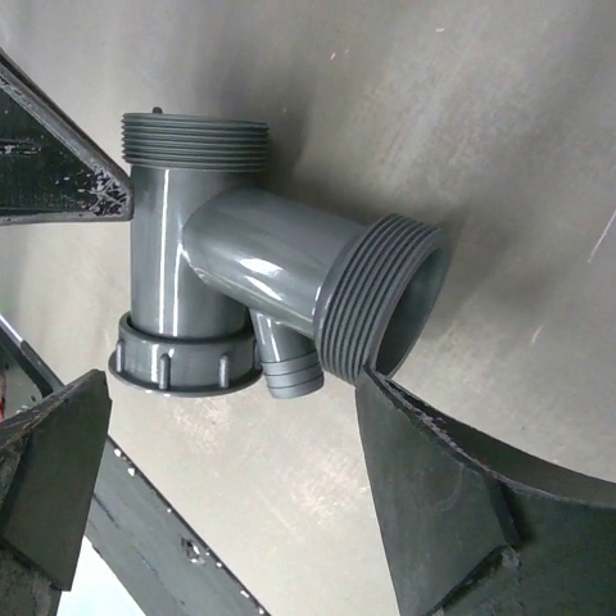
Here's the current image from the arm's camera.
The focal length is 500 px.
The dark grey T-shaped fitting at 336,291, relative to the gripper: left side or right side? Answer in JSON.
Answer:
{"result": "right"}
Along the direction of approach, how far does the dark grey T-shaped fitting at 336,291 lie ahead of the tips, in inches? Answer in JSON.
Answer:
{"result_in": 0.8}
